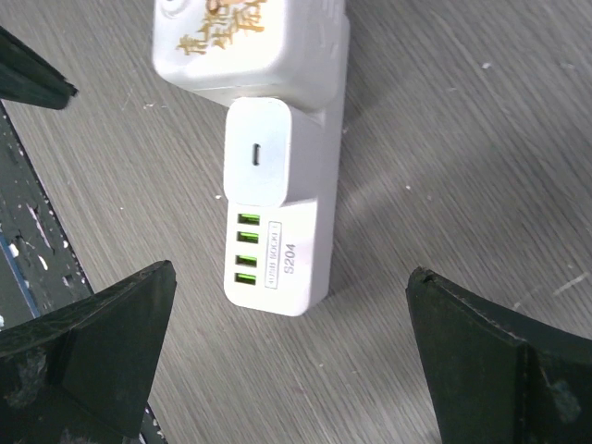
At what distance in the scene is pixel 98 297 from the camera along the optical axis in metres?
0.111

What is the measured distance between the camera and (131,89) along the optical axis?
26.5 cm

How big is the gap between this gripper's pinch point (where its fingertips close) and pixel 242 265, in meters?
0.064

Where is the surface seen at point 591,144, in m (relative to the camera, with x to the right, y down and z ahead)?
(0.130, -0.034, 0.175)

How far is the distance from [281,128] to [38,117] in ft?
0.801

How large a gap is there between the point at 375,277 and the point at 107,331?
0.144 m

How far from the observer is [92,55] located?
276mm

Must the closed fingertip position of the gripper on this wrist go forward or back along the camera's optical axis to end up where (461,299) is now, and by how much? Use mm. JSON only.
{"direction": "back", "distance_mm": 43}

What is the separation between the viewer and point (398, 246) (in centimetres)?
20.8

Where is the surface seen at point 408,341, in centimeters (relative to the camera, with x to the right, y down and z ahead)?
(5.9, 6.3, 21.0)

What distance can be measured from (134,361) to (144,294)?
20 millimetres

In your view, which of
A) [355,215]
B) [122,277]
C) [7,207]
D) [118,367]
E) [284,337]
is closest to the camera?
[118,367]

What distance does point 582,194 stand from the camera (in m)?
0.177

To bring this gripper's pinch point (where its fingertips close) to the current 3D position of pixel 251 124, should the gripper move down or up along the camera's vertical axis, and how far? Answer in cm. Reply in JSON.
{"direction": "up", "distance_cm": 5.7}

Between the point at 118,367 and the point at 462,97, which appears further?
the point at 462,97

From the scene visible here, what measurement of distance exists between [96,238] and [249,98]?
192mm

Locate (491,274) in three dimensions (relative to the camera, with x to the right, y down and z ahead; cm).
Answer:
(9.5, 2.5, 19.3)

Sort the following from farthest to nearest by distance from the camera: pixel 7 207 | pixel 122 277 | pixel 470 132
pixel 7 207 > pixel 122 277 > pixel 470 132

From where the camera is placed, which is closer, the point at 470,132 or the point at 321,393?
the point at 470,132

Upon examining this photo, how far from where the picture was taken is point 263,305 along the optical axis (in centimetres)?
20.4

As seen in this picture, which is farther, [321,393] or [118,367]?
[321,393]

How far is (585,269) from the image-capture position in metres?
0.178

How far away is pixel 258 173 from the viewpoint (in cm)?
15.4

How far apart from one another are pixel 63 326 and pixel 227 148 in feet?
0.294

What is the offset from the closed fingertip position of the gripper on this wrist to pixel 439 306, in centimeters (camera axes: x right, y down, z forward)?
(4.4, 0.4, -3.6)

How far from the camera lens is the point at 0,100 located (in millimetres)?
314
